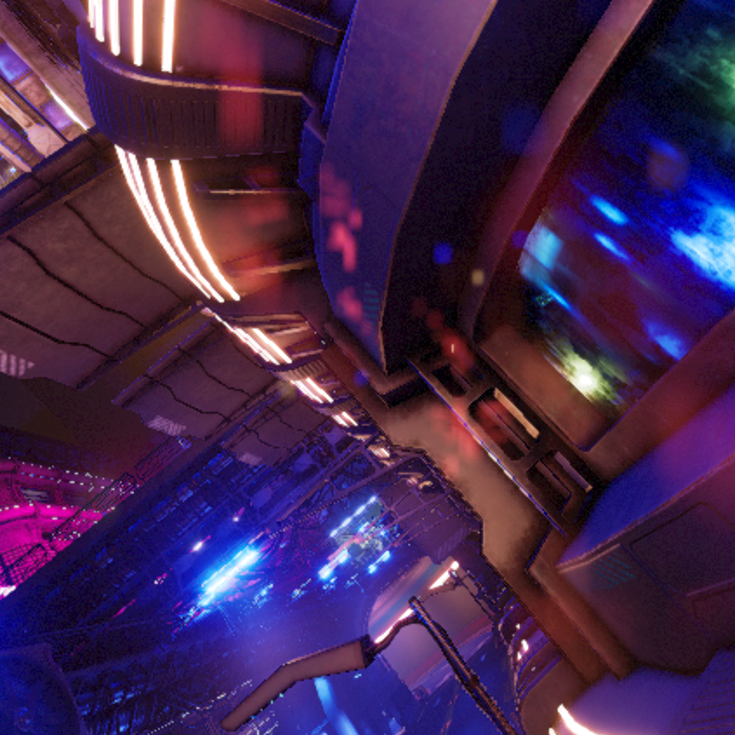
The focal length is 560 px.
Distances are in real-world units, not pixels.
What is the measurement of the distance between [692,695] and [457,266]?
88.0 inches

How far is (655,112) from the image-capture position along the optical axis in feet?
7.53

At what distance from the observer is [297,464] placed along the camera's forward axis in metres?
29.9

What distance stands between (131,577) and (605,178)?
33484mm

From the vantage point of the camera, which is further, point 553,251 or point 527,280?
point 527,280

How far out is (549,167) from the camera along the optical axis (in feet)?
8.38

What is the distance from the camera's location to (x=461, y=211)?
9.16 ft

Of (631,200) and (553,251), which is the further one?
(553,251)

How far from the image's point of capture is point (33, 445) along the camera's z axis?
6588 centimetres

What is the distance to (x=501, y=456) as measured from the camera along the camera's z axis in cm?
359

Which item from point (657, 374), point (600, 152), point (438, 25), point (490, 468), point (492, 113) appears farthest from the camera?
point (490, 468)

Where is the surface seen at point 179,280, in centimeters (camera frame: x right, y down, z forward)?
(-341, -163, 1027)

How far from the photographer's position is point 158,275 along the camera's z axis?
32.4ft

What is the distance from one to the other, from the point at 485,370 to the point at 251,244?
2177mm

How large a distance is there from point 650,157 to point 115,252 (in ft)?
27.8

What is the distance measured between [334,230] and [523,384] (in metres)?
1.57

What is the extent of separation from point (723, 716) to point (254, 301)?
431 cm

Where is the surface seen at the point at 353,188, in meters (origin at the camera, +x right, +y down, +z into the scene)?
(-0.07, -0.95, 2.87)

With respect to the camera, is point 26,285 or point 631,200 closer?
point 631,200

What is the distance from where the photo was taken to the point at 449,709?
44.3m

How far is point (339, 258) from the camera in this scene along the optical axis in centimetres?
341

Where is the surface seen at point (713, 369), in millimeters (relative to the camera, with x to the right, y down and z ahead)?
(1489, 1, 2320)

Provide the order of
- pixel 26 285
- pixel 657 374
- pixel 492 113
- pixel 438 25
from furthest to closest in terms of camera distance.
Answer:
pixel 26 285, pixel 657 374, pixel 492 113, pixel 438 25
